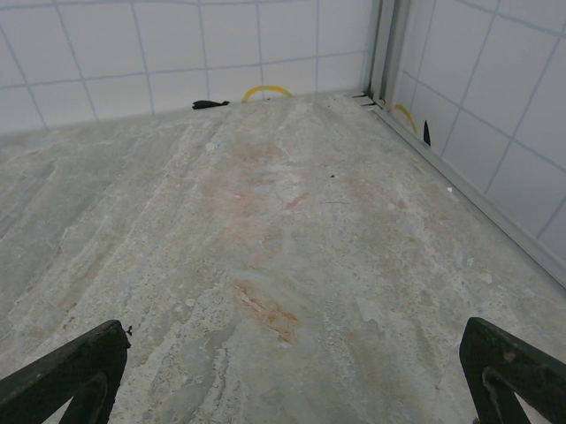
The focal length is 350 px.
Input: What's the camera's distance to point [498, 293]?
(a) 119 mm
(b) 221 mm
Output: (b)
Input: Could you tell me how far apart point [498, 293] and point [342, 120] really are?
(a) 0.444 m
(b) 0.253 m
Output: (b)
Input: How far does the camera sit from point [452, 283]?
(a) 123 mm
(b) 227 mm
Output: (b)
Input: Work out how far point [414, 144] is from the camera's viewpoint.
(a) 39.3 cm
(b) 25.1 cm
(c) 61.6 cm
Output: (a)
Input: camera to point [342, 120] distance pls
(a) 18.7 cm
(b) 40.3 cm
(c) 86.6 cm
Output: (b)
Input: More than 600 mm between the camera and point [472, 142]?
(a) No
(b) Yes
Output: (a)
